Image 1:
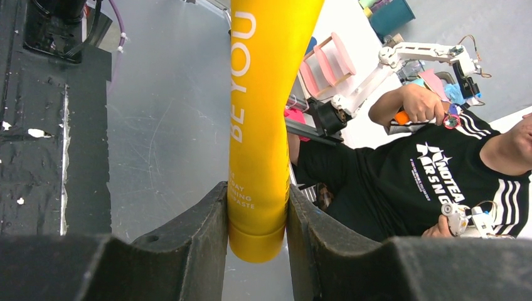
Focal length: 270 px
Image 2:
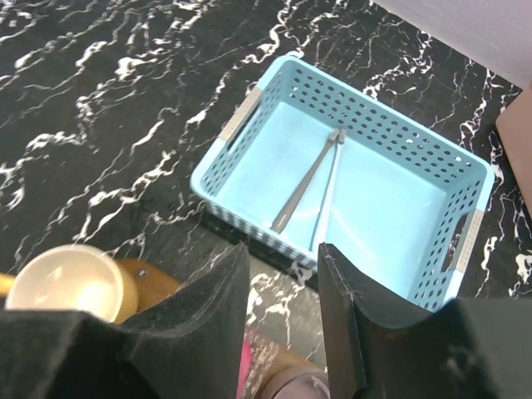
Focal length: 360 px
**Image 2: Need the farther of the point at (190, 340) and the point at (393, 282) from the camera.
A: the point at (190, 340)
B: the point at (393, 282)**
B: the point at (393, 282)

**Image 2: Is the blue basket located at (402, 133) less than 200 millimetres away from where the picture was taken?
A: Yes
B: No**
B: No

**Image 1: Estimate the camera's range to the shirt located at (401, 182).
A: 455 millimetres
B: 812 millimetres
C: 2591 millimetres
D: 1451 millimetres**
B: 812 millimetres

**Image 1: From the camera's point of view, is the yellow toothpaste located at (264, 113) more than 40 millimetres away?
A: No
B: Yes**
B: Yes

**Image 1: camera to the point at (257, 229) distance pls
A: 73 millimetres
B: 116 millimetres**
B: 116 millimetres

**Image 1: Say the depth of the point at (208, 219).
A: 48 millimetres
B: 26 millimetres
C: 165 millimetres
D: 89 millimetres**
D: 89 millimetres

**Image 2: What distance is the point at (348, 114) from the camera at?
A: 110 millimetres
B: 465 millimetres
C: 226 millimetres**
B: 465 millimetres

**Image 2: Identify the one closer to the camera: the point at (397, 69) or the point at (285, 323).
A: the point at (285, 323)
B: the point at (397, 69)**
A: the point at (285, 323)

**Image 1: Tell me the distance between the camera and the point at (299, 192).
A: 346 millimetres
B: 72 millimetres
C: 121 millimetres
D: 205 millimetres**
C: 121 millimetres

